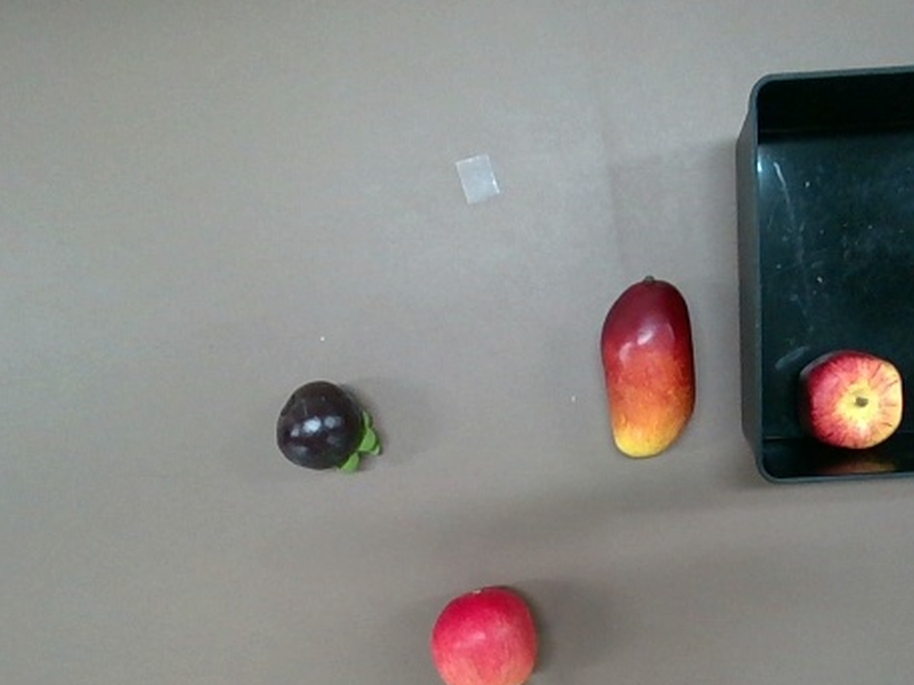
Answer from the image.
<question>Sweeping your eyes across this photo in one direction, from which side, left or right, should you start so that the pomegranate is seen before the apple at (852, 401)?
(a) right (b) left</question>
<answer>(b)</answer>
<question>After rotating this photo by 180 degrees, is the pomegranate to the left or right of the apple?
(a) right (b) left</question>
<answer>(a)</answer>
